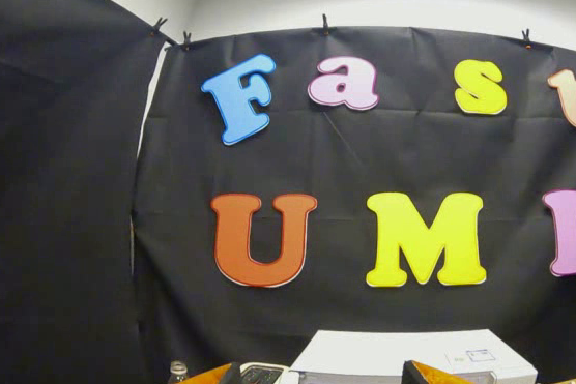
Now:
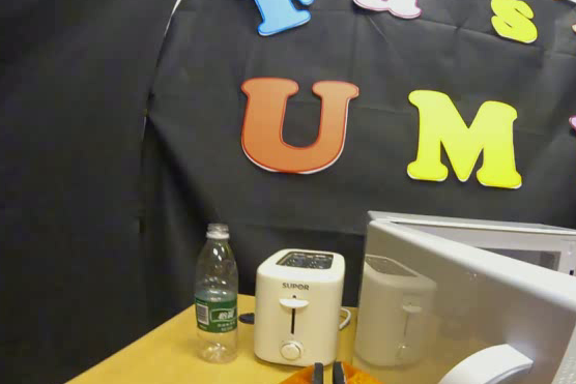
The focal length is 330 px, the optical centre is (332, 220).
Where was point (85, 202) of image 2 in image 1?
[90, 313]
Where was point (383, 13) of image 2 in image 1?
[340, 108]
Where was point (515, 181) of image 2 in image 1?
[479, 276]
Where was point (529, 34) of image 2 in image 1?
[498, 103]
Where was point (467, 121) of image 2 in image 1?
[428, 221]
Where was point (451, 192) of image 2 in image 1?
[412, 294]
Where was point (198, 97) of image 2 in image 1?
[174, 214]
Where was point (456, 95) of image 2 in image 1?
[416, 193]
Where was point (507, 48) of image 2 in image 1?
[472, 125]
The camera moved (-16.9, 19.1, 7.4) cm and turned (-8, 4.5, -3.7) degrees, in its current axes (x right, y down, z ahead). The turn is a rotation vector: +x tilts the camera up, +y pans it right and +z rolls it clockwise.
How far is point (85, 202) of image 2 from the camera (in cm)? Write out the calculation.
In image 1: (90, 313)
Lens distortion: too large to triangulate
Estimated depth ~ 58.6 cm
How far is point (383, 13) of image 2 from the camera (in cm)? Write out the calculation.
In image 1: (340, 108)
Lens distortion: too large to triangulate
Estimated depth ~ 79.3 cm
